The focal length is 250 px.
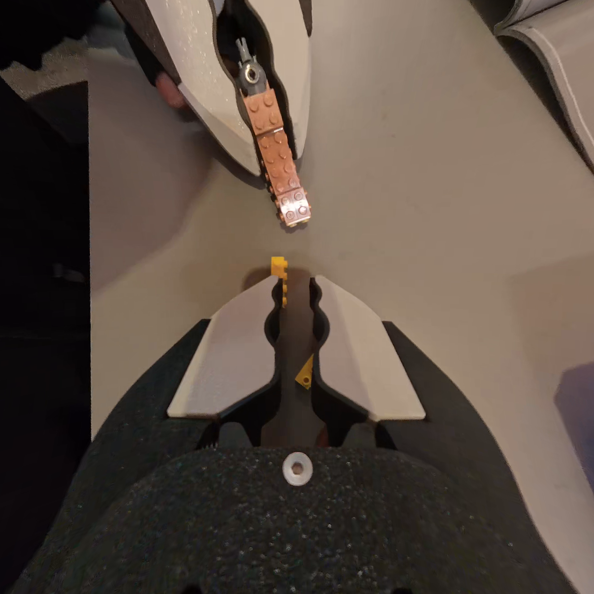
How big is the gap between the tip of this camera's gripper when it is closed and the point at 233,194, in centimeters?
8.7

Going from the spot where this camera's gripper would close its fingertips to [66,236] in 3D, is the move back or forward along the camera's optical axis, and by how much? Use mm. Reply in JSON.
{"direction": "forward", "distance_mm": 23}

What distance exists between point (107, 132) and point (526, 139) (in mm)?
305

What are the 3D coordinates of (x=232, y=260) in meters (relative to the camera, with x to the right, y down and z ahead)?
(-0.044, -0.026, 0.172)

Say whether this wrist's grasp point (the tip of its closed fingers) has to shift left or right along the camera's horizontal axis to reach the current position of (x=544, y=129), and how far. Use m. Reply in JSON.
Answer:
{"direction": "right", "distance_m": 0.168}

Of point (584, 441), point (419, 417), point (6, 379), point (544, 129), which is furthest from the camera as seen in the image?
point (544, 129)

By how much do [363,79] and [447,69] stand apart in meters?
0.06

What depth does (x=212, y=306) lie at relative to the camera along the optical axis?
6.63 inches

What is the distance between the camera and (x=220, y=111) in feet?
0.43

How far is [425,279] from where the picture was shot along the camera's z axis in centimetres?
16.0

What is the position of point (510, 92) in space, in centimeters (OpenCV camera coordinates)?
(14.9, -14.3, 17.4)

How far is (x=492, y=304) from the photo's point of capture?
0.508 feet

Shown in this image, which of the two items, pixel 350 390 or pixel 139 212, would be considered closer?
pixel 350 390

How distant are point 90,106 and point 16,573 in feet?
1.01

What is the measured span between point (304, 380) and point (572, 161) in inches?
8.87

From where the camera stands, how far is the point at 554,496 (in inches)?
5.39

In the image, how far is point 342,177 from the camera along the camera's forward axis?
0.575 feet

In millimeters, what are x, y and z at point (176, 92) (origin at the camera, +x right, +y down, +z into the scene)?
(-67, -114, 139)

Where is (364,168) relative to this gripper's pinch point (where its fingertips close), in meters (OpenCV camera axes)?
(0.048, -0.081, 0.031)

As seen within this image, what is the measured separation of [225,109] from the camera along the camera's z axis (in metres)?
0.13

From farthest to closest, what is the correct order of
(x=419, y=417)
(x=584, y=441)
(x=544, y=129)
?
(x=544, y=129)
(x=584, y=441)
(x=419, y=417)

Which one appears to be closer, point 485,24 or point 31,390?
point 31,390

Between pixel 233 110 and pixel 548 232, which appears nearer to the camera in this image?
pixel 233 110

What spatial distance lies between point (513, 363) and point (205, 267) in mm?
203

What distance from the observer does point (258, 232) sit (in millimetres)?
174

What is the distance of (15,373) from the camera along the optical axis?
0.12m

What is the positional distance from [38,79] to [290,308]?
0.33 metres
